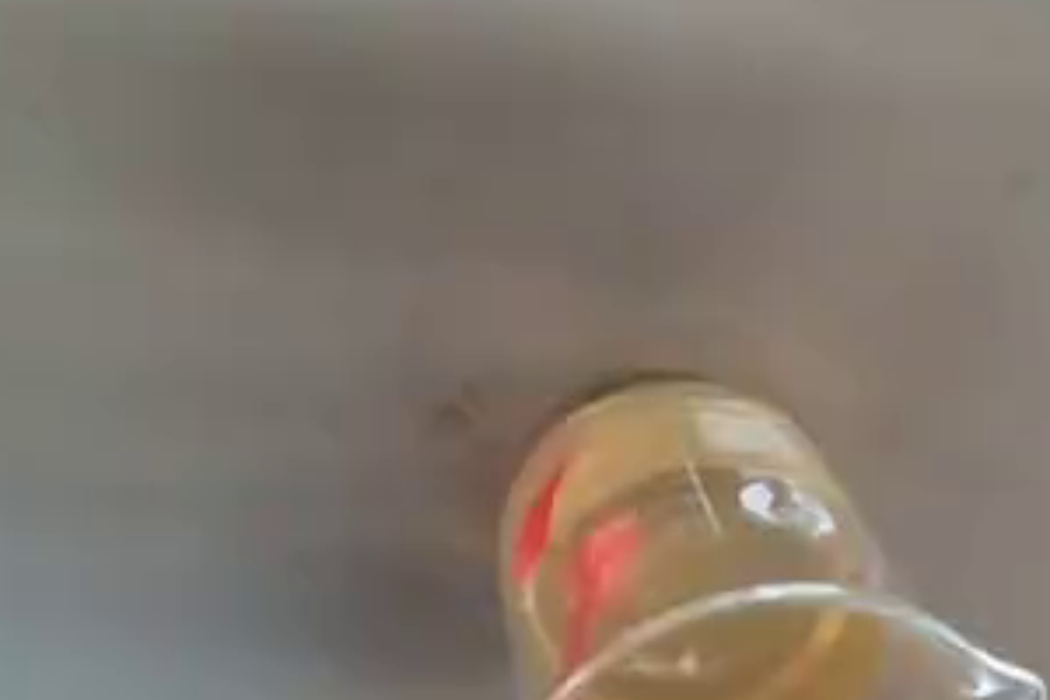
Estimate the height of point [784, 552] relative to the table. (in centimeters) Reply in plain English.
Point [784, 552] is 6.6 centimetres above the table.
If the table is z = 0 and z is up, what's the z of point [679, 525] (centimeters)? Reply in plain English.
Measured up from the table, point [679, 525] is at 5.8 centimetres.
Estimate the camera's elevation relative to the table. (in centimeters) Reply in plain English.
The camera is 24.7 centimetres above the table.
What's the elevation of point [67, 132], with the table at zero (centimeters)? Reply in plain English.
Relative to the table, the height of point [67, 132] is 0.0 centimetres.
